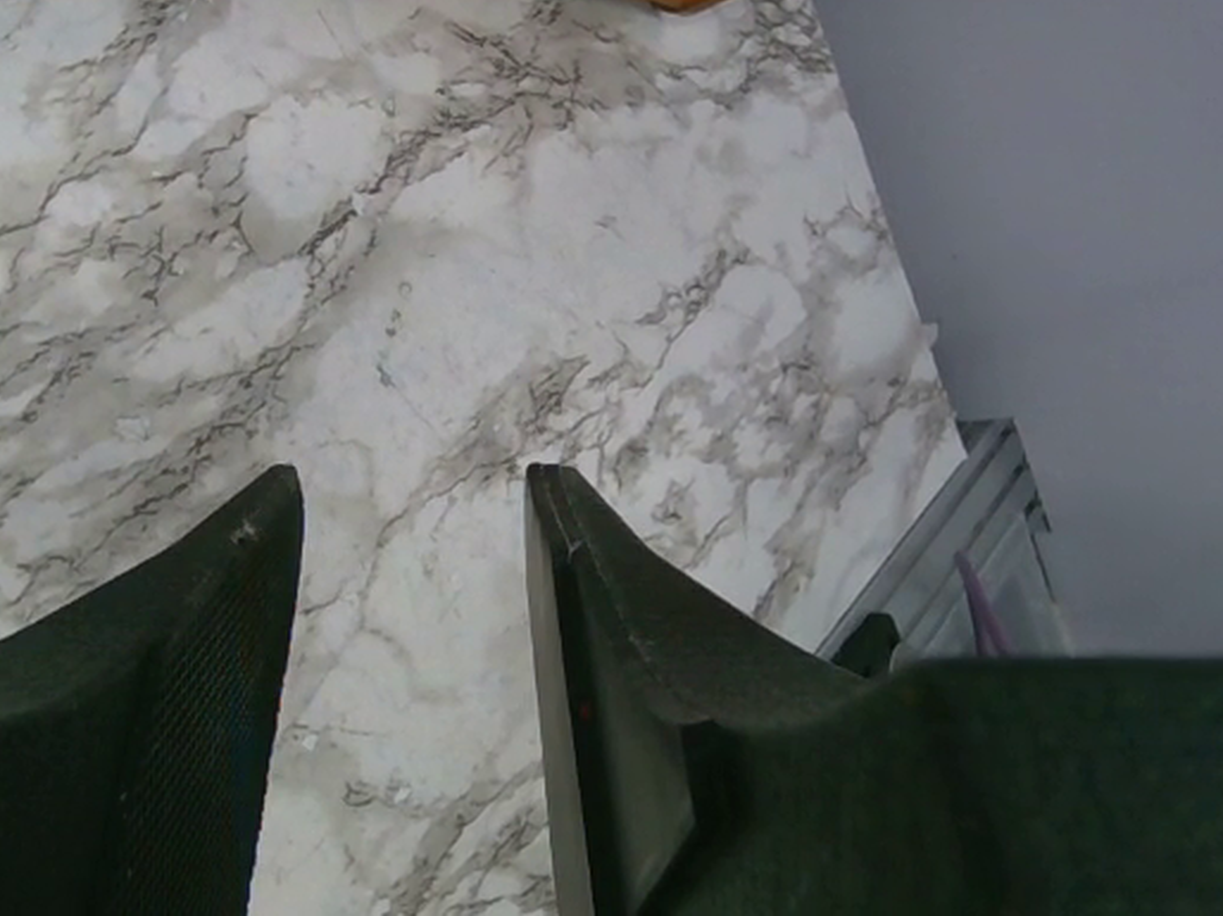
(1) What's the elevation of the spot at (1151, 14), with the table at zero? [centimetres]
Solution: 15 cm
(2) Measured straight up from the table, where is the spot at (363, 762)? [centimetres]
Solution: 0 cm
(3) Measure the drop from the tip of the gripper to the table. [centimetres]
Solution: 20 cm
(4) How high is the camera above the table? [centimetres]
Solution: 32 cm
